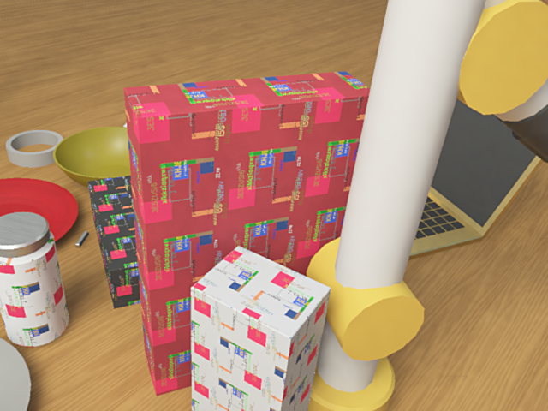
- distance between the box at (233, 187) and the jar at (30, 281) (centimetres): 24.7
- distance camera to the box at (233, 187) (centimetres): 44.0
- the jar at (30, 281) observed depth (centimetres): 53.3
